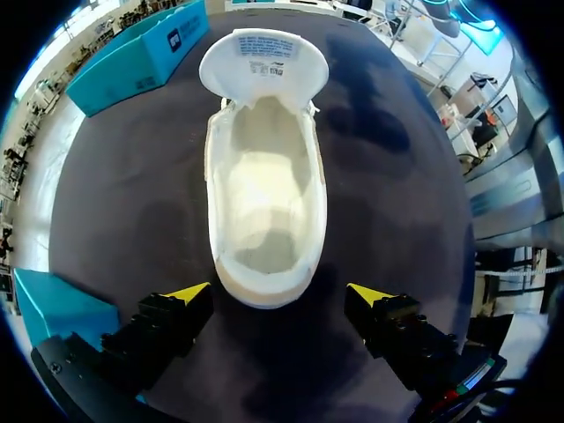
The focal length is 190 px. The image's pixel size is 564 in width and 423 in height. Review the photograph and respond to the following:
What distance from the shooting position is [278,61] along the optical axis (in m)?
0.09

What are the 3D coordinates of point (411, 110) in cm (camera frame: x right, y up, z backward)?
(28.2, 22.7, -28.1)

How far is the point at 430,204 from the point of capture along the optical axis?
230 mm

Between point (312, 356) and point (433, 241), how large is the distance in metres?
0.24

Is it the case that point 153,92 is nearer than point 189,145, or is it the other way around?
point 189,145

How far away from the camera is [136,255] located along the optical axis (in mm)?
188

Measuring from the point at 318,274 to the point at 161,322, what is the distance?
0.17 meters

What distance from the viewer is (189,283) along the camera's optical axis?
188 millimetres

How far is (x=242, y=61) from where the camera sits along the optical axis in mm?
85

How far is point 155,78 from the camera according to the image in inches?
9.18

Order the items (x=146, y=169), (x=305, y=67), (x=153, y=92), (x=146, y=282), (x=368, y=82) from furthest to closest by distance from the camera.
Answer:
(x=368, y=82), (x=153, y=92), (x=146, y=169), (x=146, y=282), (x=305, y=67)

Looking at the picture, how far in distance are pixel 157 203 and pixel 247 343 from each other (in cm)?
20.6

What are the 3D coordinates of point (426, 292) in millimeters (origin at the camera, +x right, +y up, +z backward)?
(220, -115, -198)

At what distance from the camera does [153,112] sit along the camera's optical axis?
0.24 m

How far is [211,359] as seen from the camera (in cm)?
16.7

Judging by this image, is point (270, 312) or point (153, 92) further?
point (153, 92)

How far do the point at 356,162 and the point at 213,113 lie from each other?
223 mm

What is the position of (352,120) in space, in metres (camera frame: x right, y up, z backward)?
(0.114, 0.152, -0.253)

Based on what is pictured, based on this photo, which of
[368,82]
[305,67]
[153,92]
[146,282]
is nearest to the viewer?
[305,67]

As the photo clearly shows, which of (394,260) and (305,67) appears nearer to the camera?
(305,67)

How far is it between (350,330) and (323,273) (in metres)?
0.09

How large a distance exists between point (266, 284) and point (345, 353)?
187 mm

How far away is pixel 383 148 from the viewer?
0.24m
